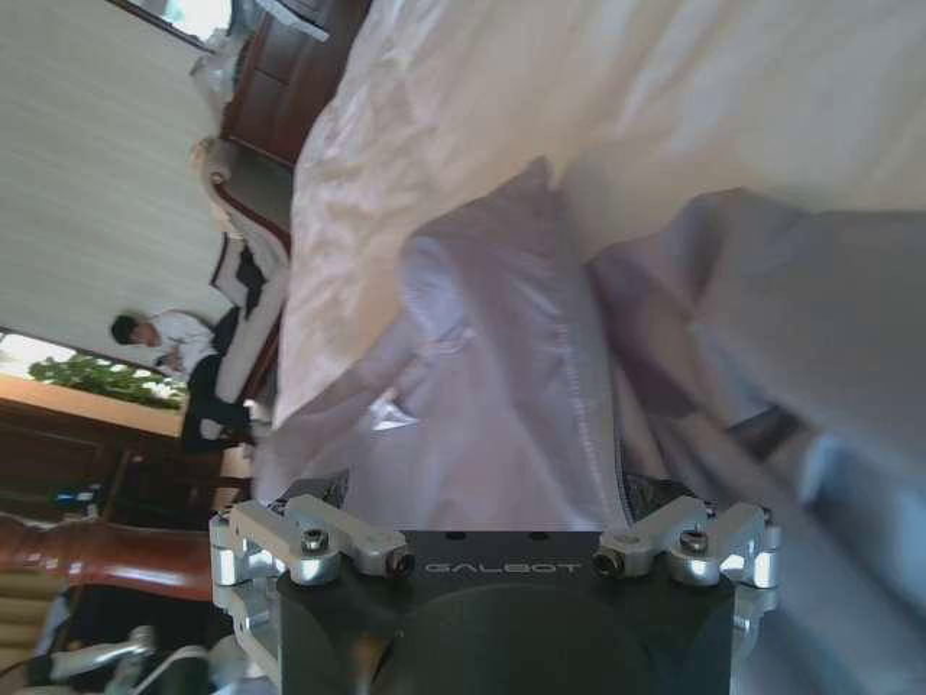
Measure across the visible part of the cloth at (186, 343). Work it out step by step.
Actual size ≈ 37.1 cm
Endpoints: (160, 348), (211, 339)
Size in the image = sqrt((211 - 160)^2 + (348 - 339)^2) = 52 px
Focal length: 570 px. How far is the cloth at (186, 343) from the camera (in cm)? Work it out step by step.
Depth = focal length * actual size / size in the image = 570 * 37.1 / 52 = 406.7 cm
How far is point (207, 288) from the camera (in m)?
4.004
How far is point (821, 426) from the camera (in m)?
0.163
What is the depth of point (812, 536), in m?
0.170
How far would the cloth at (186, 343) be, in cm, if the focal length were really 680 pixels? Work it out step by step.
Depth = focal length * actual size / size in the image = 680 * 37.1 / 52 = 485.2 cm
